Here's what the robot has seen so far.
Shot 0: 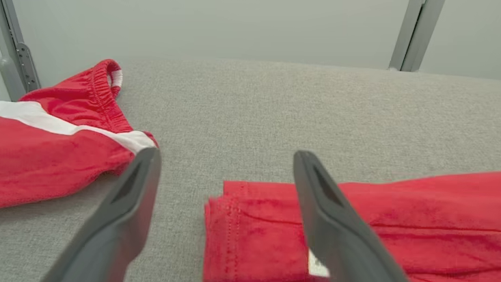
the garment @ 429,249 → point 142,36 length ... 790 millimetres
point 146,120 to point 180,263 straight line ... 169 millimetres
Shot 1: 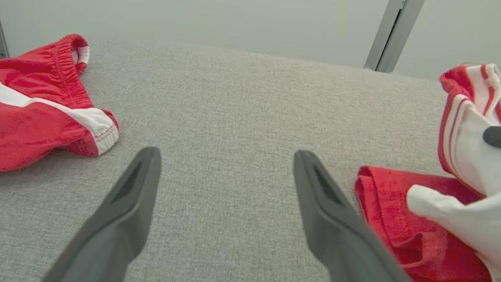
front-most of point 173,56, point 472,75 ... Point 472,75
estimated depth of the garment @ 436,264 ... 210 millimetres
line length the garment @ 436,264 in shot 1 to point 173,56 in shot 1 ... 352 millimetres
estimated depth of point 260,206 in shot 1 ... 241 millimetres
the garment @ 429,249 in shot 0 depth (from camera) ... 214 millimetres
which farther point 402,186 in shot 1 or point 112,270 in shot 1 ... Point 402,186 in shot 1
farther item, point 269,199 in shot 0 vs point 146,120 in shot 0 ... Point 146,120 in shot 0
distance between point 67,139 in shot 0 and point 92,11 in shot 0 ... 700 millimetres
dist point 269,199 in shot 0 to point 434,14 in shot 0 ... 773 millimetres
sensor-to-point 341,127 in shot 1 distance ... 336 millimetres
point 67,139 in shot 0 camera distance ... 222 millimetres
